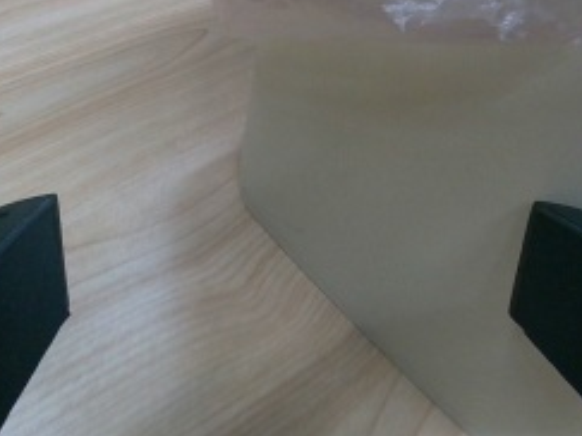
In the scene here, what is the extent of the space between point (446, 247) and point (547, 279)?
0.85 inches

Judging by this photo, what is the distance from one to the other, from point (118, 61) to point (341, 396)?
0.152 m

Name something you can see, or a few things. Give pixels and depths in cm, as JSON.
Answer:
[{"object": "wall", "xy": [403, 216], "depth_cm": 11.4}]

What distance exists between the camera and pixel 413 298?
126 millimetres

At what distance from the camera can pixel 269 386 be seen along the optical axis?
0.465ft

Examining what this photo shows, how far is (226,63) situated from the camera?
0.713ft

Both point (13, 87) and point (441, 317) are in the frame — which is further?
point (13, 87)

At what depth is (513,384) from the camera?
115 mm

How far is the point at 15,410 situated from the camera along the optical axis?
12.2 cm

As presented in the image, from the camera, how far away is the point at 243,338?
14.8cm

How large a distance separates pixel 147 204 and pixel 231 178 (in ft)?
0.102

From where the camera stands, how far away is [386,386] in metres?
0.150

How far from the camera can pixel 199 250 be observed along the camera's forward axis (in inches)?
6.35

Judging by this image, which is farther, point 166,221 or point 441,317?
point 166,221

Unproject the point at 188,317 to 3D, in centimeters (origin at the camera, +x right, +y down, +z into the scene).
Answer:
(-3.0, 2.9, 14.7)

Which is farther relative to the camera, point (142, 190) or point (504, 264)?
point (142, 190)

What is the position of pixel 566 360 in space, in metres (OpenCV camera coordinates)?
(0.044, 0.023, 0.087)

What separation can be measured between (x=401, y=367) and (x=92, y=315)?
0.089 meters
